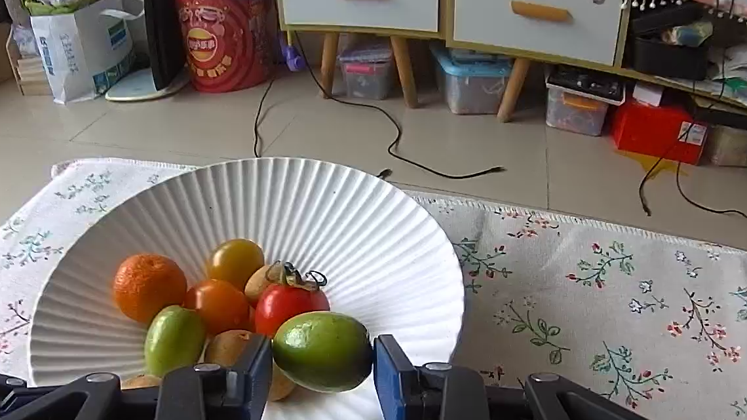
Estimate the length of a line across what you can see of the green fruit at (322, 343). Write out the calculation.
Physical span: about 2.3 cm
Endpoints: (322, 311), (322, 392)
Apparent span = 392 - 311 = 81 px
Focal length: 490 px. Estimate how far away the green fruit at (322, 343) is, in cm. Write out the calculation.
Distance from the camera = focal length * physical span / apparent span = 490 * 2.3 / 81 = 13.9 cm
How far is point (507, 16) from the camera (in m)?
0.866
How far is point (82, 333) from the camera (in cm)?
21.3
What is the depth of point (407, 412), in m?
0.097
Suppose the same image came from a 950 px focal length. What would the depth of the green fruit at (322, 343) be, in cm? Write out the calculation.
Distance from the camera = focal length * physical span / apparent span = 950 * 2.3 / 81 = 27.0 cm
